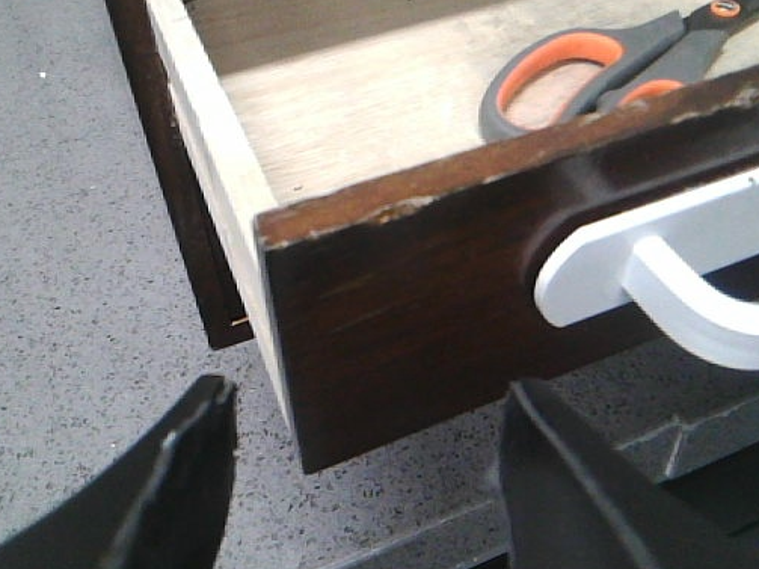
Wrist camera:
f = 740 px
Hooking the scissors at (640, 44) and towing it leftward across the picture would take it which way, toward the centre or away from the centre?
toward the centre
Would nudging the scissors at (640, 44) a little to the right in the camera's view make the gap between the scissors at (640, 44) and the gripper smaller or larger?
larger
